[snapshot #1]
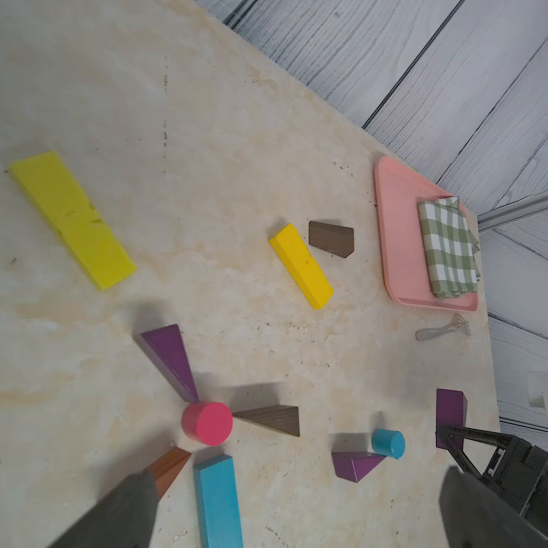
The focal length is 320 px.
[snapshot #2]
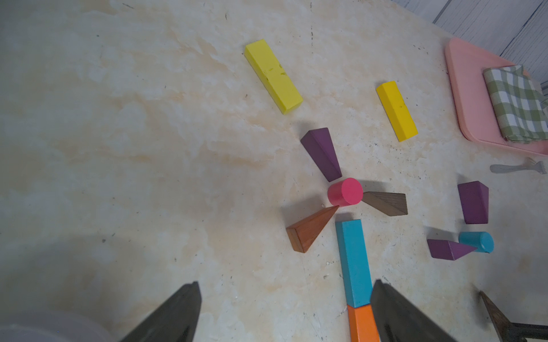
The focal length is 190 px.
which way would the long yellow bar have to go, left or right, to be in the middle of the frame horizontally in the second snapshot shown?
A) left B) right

A)

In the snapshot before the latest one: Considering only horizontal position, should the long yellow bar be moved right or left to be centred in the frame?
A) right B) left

A)

